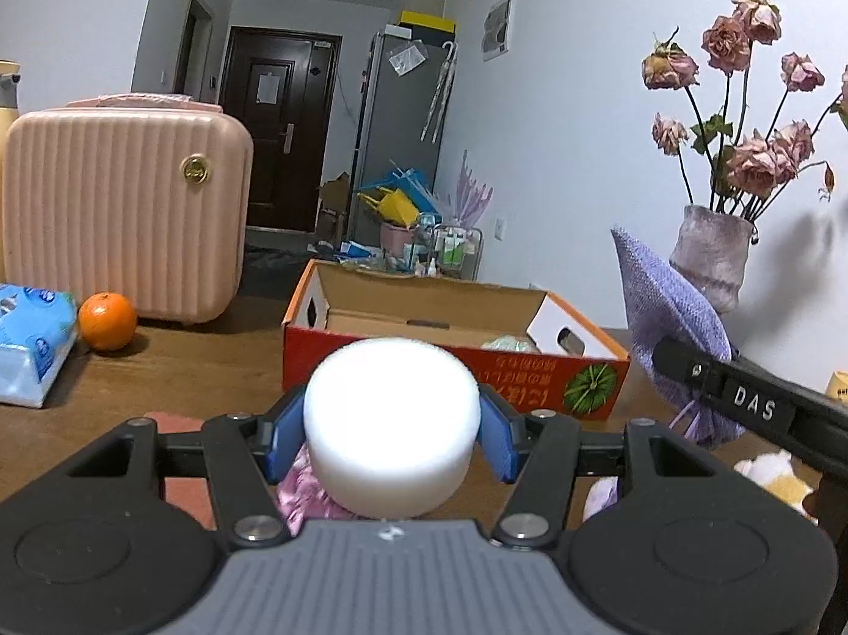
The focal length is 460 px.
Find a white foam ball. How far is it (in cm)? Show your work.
Position in the image: (390, 408)
Opposite edges: (305, 428), (478, 428)
Apparent size = 478 - 305 = 173 px
Physical size ≈ 4.8 cm
Depth = focal length · physical size / apparent size = 460 · 4.8 / 173 = 12.8 cm
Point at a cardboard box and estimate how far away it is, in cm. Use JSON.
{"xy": [577, 369], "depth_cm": 39.3}
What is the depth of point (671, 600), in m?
0.038
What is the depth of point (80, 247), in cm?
41.6
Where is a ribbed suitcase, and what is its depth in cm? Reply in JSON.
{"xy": [129, 201], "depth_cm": 41.6}
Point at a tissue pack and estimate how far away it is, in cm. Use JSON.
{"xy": [7, 358], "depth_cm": 25.7}
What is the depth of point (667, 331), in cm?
20.5
